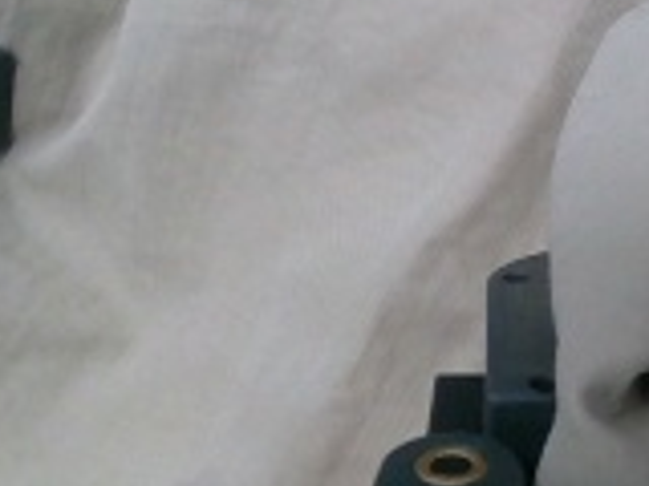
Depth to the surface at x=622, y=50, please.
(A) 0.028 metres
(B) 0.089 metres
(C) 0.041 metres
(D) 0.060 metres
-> (B) 0.089 metres
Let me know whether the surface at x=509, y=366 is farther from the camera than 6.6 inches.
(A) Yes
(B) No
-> (B) No
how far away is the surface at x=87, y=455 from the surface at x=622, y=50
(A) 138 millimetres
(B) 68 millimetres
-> (A) 138 millimetres
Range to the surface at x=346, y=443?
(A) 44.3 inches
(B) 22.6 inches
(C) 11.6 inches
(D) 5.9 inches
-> (D) 5.9 inches
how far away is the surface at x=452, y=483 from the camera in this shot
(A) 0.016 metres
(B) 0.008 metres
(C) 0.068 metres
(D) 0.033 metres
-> (C) 0.068 metres
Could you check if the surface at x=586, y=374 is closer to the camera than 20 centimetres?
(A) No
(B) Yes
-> (B) Yes
